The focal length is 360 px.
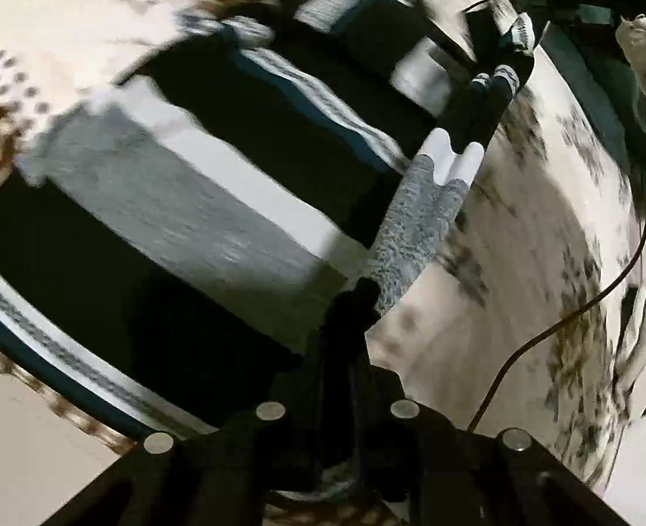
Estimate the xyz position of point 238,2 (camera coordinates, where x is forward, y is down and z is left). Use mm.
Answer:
(271, -245, 82)

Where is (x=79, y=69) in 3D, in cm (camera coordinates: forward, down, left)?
(19.6, -14.2, 18.4)

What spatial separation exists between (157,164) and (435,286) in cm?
24.7

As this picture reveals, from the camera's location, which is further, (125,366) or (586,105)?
(586,105)

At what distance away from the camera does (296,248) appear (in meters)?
0.249

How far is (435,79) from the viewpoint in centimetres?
35.8

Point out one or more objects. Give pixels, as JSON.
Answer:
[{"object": "cable", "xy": [602, 294]}]

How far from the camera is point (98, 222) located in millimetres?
190

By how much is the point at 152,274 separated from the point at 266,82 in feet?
0.561

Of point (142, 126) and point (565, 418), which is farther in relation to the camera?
point (565, 418)

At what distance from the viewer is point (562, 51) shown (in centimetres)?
56.4

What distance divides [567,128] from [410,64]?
43.8 cm

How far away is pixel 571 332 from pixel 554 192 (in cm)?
21.3

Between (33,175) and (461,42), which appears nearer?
(33,175)

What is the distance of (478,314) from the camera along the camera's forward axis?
1.101ft

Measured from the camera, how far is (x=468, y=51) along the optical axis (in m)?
0.438

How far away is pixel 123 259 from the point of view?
19.5cm

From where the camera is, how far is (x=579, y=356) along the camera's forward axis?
0.436m
